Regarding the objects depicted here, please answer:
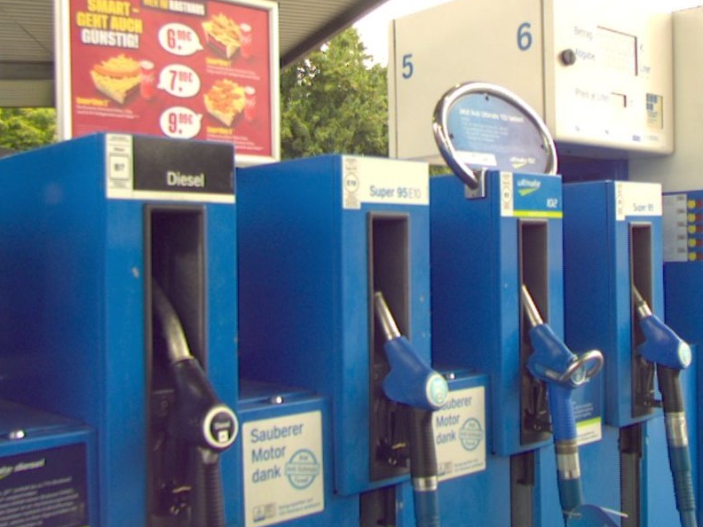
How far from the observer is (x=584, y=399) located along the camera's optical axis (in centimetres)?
974

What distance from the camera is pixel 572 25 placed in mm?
1993

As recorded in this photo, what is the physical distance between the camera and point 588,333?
18.9m

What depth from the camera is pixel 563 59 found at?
6.54 feet

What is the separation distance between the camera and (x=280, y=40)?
153 centimetres

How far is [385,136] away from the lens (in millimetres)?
1530

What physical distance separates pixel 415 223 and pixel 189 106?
0.55m

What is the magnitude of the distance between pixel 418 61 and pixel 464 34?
0.19 m

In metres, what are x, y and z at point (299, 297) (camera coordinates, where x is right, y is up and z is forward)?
(-0.13, -0.08, 2.17)

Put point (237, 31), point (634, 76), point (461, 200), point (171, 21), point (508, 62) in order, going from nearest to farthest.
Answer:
point (171, 21) → point (237, 31) → point (461, 200) → point (634, 76) → point (508, 62)

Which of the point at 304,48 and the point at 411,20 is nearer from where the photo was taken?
the point at 304,48

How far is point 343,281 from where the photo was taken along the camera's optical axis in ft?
6.90

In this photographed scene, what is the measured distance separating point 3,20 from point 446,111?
0.85 metres

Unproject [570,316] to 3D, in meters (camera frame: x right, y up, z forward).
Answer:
(6.13, -1.43, 24.76)

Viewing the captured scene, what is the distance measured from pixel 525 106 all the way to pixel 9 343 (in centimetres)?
147

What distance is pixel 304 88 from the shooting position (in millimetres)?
1645

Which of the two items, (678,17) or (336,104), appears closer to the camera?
(336,104)

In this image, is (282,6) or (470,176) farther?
(470,176)

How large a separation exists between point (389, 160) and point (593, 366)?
11.6m

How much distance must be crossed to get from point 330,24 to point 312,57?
0.33ft

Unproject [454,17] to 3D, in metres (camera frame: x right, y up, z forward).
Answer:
(0.24, 0.56, 2.08)

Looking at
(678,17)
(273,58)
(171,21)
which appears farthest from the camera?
(678,17)

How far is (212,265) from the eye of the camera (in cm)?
3249
